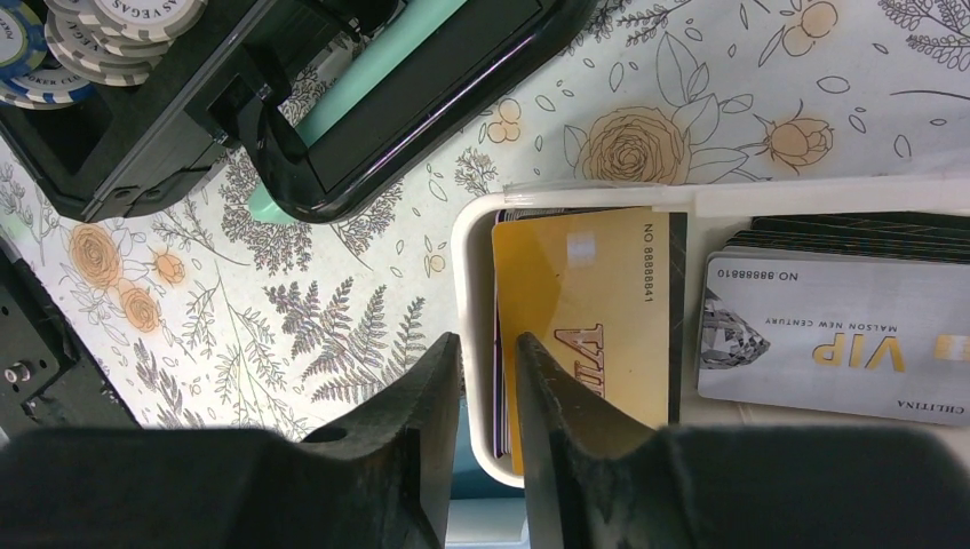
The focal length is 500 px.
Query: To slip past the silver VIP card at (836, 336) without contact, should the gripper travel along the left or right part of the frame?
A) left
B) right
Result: A
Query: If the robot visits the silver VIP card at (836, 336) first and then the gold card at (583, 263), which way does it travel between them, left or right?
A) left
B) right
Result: A
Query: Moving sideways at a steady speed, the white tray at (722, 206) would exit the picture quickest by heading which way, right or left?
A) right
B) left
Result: A
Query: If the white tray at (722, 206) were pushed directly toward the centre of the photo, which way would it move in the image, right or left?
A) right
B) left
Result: B
